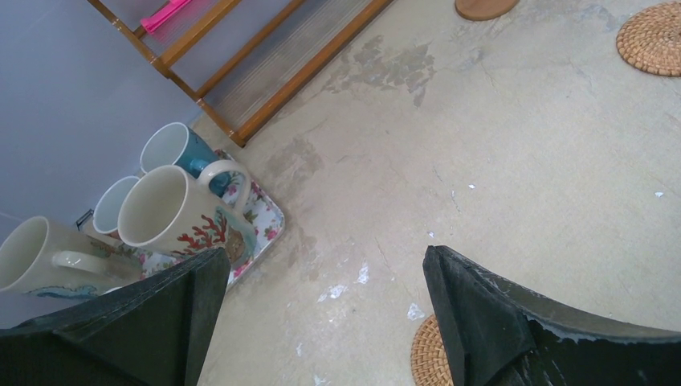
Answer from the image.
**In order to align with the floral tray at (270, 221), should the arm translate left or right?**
Left, no doubt.

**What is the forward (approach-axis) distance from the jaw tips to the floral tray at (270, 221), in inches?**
Still 8 inches.

